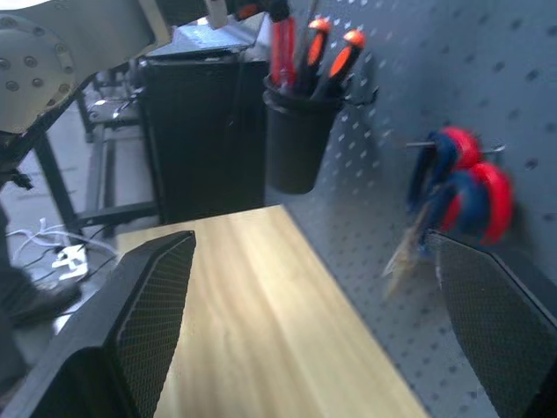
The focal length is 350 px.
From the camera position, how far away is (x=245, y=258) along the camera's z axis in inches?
20.44

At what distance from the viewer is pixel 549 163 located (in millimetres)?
199

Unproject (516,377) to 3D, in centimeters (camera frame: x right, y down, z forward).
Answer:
(4.7, 3.3, 6.9)

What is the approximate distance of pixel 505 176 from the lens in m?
0.22

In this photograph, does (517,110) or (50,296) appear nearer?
(517,110)

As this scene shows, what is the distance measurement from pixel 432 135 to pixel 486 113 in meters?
0.04

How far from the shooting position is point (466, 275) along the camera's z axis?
0.280ft

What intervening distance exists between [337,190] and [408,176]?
0.444 ft

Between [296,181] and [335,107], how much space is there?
0.08 m

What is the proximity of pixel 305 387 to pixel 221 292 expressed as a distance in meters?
0.16

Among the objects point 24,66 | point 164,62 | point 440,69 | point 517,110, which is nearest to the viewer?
point 24,66

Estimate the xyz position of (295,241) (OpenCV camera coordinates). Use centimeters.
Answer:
(2.6, 5.2, 55.3)

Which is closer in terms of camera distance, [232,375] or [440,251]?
[440,251]

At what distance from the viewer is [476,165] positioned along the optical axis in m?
0.22

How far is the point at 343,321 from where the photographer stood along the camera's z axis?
1.403 ft

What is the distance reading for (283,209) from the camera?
0.63 metres

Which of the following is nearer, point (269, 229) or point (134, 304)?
point (134, 304)

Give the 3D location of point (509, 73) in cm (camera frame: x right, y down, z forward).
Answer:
(14.2, -8.4, 21.3)

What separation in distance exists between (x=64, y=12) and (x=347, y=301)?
16.05 inches

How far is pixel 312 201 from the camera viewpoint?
51.7 centimetres

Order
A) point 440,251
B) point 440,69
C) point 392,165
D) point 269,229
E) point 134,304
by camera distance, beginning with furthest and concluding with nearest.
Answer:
point 269,229 > point 392,165 > point 440,69 > point 440,251 > point 134,304

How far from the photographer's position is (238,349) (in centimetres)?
39.3

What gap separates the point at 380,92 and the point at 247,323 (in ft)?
0.98
